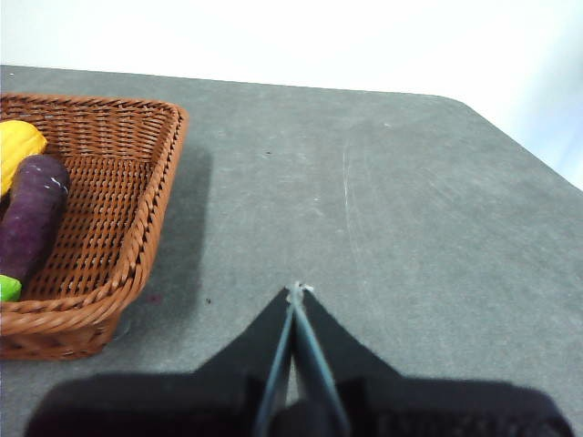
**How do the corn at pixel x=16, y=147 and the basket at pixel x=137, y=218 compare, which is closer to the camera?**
basket

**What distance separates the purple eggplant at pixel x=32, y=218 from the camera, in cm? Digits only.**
26.1

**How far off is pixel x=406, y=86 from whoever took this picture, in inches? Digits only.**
29.6

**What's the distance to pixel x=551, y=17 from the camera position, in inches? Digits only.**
27.9

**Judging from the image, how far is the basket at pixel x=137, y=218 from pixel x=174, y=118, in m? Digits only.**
0.167

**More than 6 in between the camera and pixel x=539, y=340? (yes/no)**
Yes

